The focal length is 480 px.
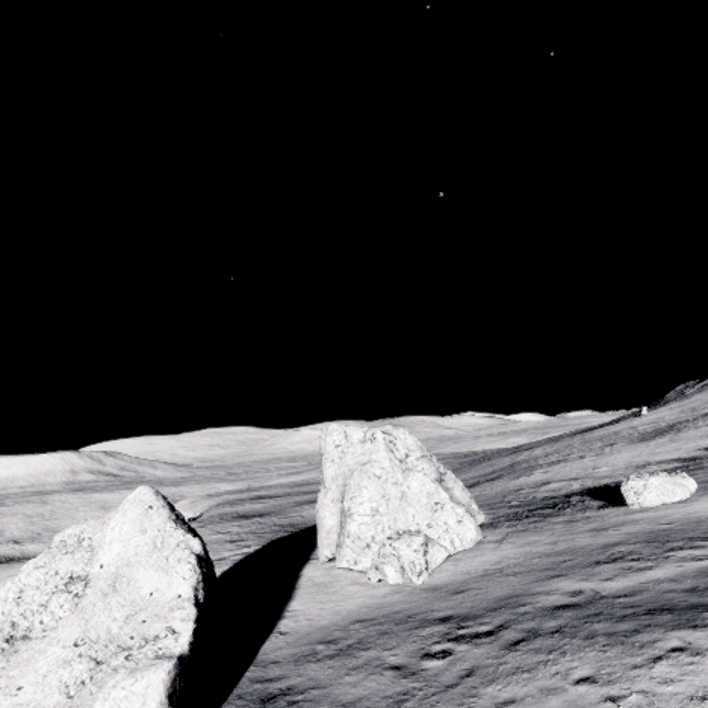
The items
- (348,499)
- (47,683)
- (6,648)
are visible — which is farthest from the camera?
(348,499)

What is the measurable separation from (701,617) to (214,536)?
3754cm

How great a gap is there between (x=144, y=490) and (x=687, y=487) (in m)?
20.4

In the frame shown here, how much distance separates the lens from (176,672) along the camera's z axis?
389 inches

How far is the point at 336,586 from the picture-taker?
1883 centimetres

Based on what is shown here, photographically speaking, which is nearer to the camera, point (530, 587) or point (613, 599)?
point (613, 599)

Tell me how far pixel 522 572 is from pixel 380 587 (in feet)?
17.3

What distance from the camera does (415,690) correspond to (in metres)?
9.91

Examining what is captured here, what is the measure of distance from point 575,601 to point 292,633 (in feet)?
28.5

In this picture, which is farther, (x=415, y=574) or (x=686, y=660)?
(x=415, y=574)

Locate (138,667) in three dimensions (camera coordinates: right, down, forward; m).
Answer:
(-4.59, 6.73, 9.87)

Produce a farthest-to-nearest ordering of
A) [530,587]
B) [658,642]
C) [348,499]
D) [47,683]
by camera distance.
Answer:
[348,499] > [530,587] > [47,683] > [658,642]

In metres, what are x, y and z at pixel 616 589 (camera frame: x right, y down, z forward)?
(6.49, 5.95, 12.12)

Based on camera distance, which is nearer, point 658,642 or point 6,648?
point 658,642

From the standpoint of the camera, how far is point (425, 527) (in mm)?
18487

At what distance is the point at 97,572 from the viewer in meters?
12.4

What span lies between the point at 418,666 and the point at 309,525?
1071 inches

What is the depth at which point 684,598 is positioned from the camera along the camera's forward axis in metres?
10.5

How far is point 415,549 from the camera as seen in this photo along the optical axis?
16766 mm

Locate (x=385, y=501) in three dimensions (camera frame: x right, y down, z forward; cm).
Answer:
(112, 570, 1811)

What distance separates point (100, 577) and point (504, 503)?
20937mm

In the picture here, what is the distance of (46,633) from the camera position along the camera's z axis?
11162mm

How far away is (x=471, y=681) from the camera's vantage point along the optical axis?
9.56 m
